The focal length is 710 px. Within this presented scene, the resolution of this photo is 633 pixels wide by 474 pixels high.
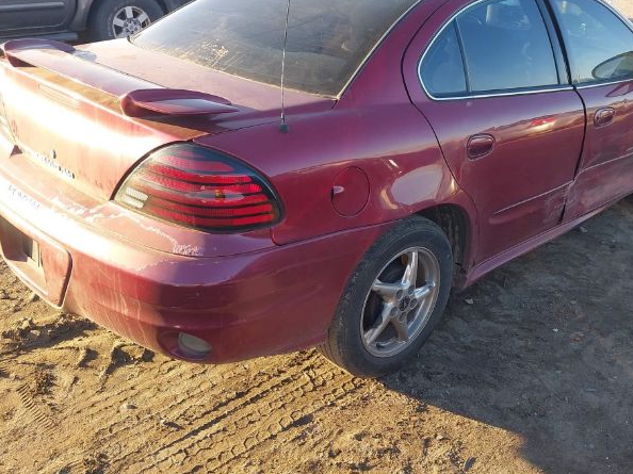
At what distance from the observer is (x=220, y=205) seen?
2279 millimetres

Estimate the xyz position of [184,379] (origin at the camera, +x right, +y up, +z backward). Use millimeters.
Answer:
(-544, -593, -3019)

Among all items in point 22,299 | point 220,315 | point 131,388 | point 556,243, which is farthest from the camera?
point 556,243

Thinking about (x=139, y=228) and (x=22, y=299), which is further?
(x=22, y=299)

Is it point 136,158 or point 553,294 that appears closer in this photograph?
point 136,158

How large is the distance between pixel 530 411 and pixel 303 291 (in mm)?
1146

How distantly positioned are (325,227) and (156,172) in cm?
60

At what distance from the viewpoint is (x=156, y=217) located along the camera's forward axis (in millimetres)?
2362

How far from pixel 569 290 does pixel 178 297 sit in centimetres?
240

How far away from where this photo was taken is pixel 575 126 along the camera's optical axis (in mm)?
3486

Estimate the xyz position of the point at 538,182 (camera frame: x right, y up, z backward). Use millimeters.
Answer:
(1084, 265, -3395)

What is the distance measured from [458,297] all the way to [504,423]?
98cm

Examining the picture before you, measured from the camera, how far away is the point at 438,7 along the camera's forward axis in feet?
9.72

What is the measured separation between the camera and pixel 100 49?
3219 mm

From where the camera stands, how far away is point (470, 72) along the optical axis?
3050 millimetres

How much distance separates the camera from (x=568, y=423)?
2.85 metres

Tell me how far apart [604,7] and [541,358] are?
209 centimetres

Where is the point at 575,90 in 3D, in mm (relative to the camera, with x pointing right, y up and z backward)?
(1325, 751, -3528)

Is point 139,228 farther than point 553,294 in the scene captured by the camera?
No

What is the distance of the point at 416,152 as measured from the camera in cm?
271

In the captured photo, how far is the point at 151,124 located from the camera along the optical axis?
2.37 meters

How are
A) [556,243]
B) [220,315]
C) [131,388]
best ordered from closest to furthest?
[220,315], [131,388], [556,243]

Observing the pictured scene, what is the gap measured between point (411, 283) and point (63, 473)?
1473 millimetres
